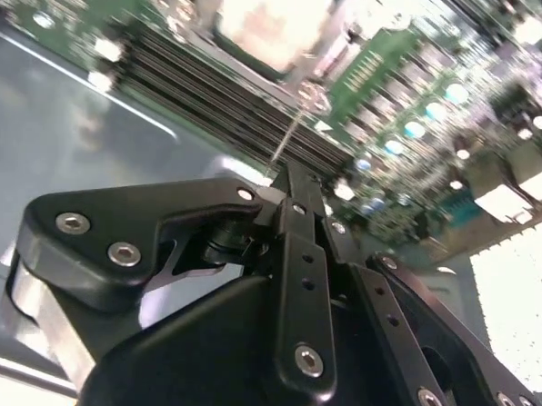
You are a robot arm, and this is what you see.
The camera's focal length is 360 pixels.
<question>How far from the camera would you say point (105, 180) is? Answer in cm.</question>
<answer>18.0 cm</answer>
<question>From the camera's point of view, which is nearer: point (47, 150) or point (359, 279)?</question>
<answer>point (359, 279)</answer>
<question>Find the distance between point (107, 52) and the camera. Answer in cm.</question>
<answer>17.7 cm</answer>
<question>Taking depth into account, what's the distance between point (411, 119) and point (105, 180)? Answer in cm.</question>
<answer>16.2 cm</answer>
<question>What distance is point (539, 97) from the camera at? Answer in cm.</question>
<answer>17.3 cm</answer>
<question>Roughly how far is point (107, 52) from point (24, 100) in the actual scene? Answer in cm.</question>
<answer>5.0 cm</answer>
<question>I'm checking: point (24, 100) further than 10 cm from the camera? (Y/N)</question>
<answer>Y</answer>
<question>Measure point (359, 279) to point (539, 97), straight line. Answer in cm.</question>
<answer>15.1 cm</answer>
